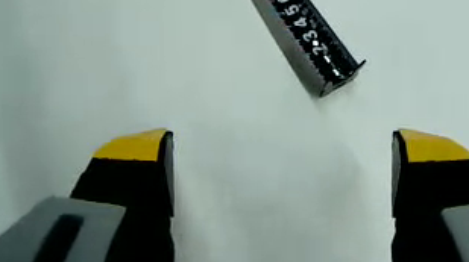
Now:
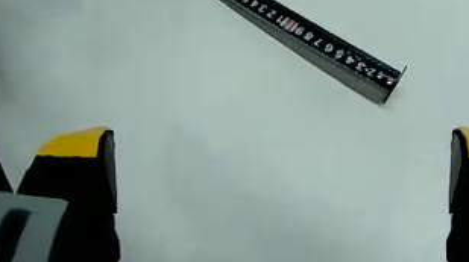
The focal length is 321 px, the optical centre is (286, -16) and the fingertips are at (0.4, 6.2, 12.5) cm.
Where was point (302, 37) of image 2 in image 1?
out of view
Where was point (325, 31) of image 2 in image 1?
out of view
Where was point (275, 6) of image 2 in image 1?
out of view
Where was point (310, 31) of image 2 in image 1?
out of view
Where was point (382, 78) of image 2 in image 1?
[330, 64]
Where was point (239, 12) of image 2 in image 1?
out of view
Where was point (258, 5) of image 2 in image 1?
out of view
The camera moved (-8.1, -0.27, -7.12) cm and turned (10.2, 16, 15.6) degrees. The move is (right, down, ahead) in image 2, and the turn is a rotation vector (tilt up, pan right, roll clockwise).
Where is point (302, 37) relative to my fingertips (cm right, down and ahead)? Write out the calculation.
In image 1: out of view, so can't triangulate
Estimated depth ~ 26.2 cm
Right of the camera = (x - centre x) * depth / focal length = (302 - 286) * 26.2 / 321 = 1.3 cm
Down from the camera = (y - centre y) * depth / focal length = (37 - (-16)) * 26.2 / 321 = 4.3 cm
Offset = (right, down, depth) - fingertips = (1.3, 4.3, 26.2) - (0.4, 6.2, 12.5) = (0.9, -1.9, 13.7) cm
Between the fingers? no
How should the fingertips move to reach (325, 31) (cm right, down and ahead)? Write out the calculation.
In image 1: out of view, so can't triangulate
Estimated depth ~ 26.4 cm
Right of the camera = (x - centre x) * depth / focal length = (325 - 286) * 26.4 / 321 = 3.2 cm
Down from the camera = (y - centre y) * depth / focal length = (31 - (-16)) * 26.4 / 321 = 3.9 cm
Offset = (right, down, depth) - fingertips = (3.2, 3.9, 26.4) - (0.4, 6.2, 12.5) = (2.8, -2.3, 13.9) cm
Between the fingers? no
